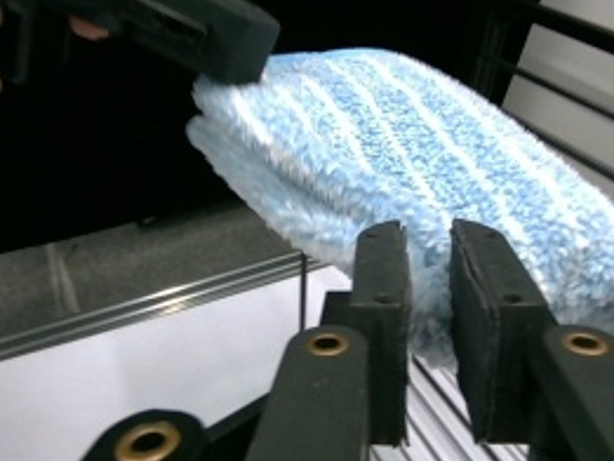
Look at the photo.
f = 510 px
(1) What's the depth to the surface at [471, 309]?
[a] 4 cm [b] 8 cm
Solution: b
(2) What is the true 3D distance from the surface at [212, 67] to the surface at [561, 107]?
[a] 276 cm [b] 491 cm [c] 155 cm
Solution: c
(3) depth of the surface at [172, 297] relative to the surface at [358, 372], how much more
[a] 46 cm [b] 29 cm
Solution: a
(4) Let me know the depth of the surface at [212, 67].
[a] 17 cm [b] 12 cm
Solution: a
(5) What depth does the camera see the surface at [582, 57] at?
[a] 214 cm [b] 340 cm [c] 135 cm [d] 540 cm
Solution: c
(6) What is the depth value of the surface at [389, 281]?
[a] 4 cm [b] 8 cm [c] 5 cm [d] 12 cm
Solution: b
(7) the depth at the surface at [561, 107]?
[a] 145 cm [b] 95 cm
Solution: a
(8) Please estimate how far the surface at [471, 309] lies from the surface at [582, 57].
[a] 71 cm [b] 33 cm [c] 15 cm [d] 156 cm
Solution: d
